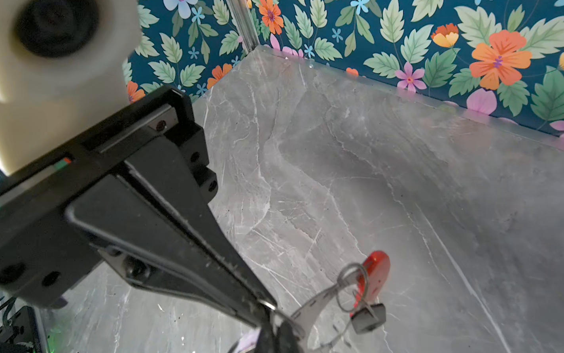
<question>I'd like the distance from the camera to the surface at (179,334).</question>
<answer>Estimated at 37.1 centimetres.</answer>
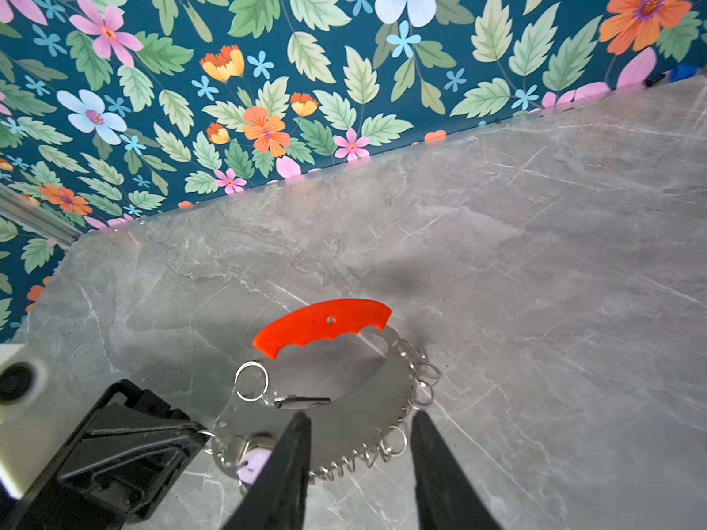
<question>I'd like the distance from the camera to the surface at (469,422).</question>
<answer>Estimated at 25.4 centimetres.</answer>
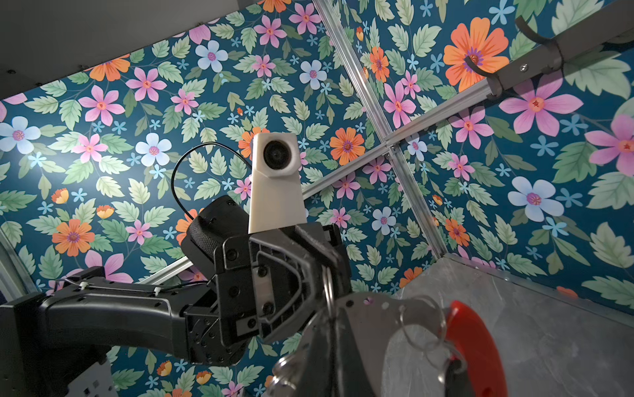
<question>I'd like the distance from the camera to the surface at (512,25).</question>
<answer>Estimated at 32.1 centimetres.</answer>
